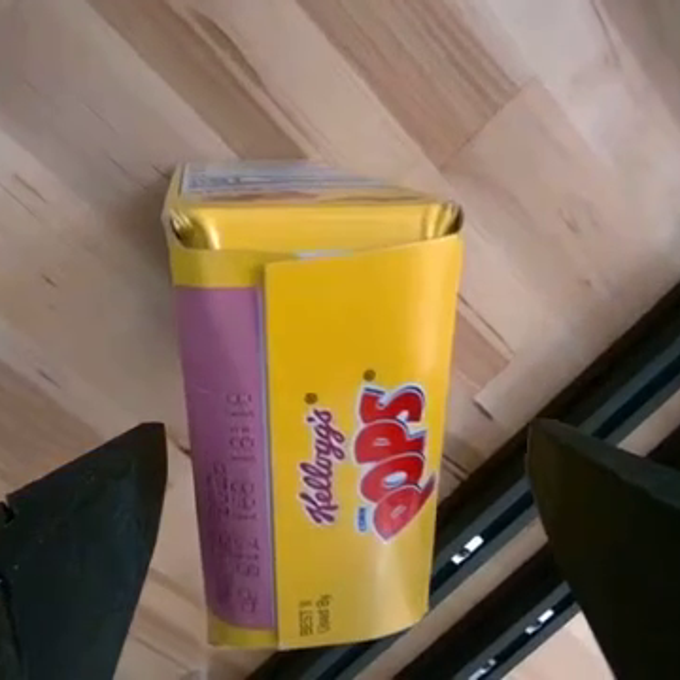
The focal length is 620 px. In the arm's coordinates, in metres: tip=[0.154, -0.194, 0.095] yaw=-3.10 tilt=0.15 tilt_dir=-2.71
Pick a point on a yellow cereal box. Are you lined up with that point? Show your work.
Yellow cereal box: pixel (314, 408)
Spot straight below the gripper: (357, 444)
Offset right in the picture ≈ -0.010 m
Offset up in the picture ≈ 0.016 m
Picture right, in the arm's axes = (cos(yaw), sin(yaw)) = (cos(-3.10), sin(-3.10)) = (-0.999, -0.042)
Picture up, in the arm's axes = (-sin(yaw), cos(yaw)) = (0.042, -0.999)
Move = offset right · picture right + offset up · picture up = -0.010 · (-0.999, -0.042) + 0.016 · (0.042, -0.999) = (0.011, -0.016) m
Goal = tip + move = (0.154, -0.194) + (0.011, -0.016) = (0.165, -0.210) m
Distance to move = √(0.011² + (-0.016)²) = 0.019 m
Lined up (within 0.02 m)? 0.019 < 0.02, so yes
